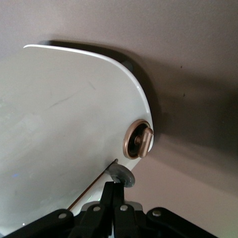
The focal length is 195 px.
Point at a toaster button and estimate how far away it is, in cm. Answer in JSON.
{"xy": [123, 176], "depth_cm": 15.4}
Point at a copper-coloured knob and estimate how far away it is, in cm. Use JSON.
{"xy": [137, 140], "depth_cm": 18.3}
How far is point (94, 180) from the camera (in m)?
0.155
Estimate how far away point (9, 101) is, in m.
0.149
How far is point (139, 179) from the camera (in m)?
0.355
